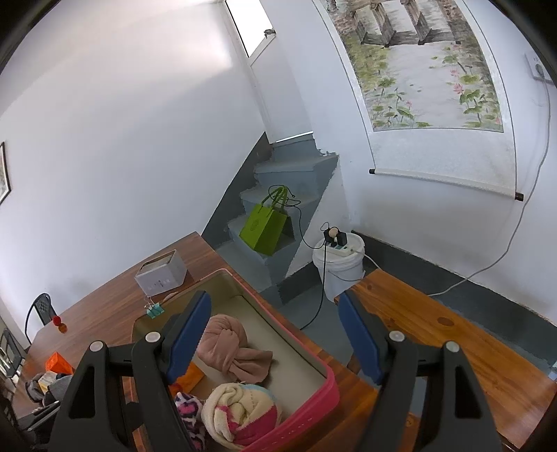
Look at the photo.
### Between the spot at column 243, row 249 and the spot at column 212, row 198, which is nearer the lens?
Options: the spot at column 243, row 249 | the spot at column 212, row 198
the spot at column 243, row 249

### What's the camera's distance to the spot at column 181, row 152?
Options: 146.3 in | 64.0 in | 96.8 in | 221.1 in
64.0 in

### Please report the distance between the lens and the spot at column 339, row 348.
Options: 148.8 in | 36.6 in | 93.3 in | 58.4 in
36.6 in

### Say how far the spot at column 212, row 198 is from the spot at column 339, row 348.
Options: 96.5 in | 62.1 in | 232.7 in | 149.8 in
62.1 in

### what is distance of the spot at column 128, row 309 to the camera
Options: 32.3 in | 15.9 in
15.9 in

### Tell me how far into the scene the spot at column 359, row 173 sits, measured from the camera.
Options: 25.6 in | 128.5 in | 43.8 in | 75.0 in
43.8 in

